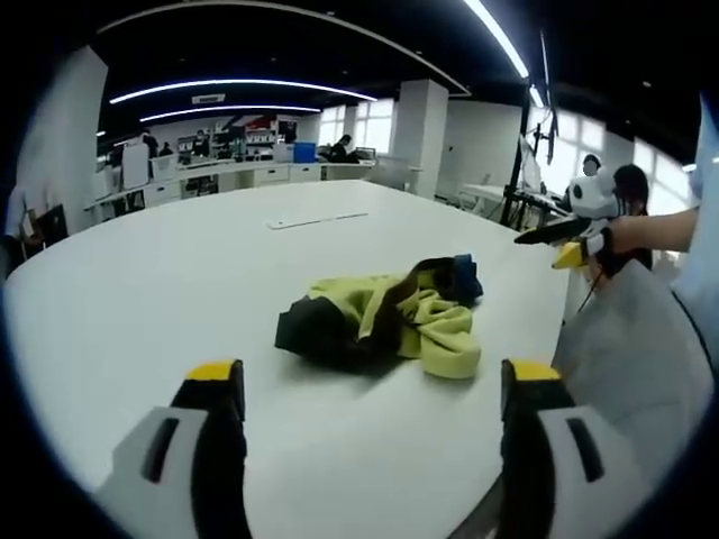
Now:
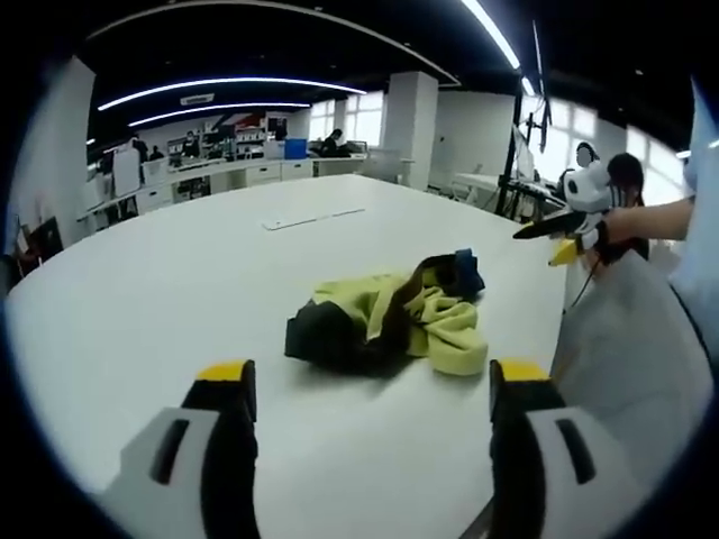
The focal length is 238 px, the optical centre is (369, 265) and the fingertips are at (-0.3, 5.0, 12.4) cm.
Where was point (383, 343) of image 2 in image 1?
[373, 341]
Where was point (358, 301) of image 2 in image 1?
[352, 298]
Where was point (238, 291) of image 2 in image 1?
[238, 286]
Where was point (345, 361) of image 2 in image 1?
[336, 357]
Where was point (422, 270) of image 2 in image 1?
[418, 271]
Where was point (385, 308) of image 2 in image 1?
[377, 306]
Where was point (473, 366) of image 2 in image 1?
[466, 369]
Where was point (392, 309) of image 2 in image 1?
[384, 308]
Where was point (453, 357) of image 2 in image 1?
[445, 360]
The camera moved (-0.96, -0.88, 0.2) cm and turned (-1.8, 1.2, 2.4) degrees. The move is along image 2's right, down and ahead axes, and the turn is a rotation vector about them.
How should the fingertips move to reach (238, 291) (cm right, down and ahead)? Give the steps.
Same point in image 1: (238, 286)
Lens distortion: too large to triangulate
Depth by eye ≈ 30.5 cm
Right of the camera ≈ -19.0 cm
Down from the camera ≈ 3.8 cm
From the fingertips = (right, down, depth) − fingertips = (-19.0, 3.8, 30.5) − (-0.3, 5.0, 12.4) = (-18.7, -1.2, 18.1) cm
Is that point where the fingertips would close? no
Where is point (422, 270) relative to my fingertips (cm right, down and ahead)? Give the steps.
Same point in image 1: (418, 271)
Lens distortion: small
Without the rotation = (418, 271) rotated by (1.8, -1.2, -2.4) degrees = (413, 262)
Parallax in x = 413 − 422 = -9 px, too small to triangulate
Depth by eye ≈ 25.3 cm
Right of the camera = (x − centre x) × depth / focal length = (422 − 369) × 25.3 / 238 = 5.6 cm
Down from the camera = (y − centre y) × depth / focal length = (270 − 265) × 25.3 / 238 = 0.5 cm
From the fingertips = (right, down, depth) − fingertips = (5.6, 0.5, 25.3) − (-0.3, 5.0, 12.4) = (5.9, -4.5, 12.9) cm
Is that point where the fingertips would close? no
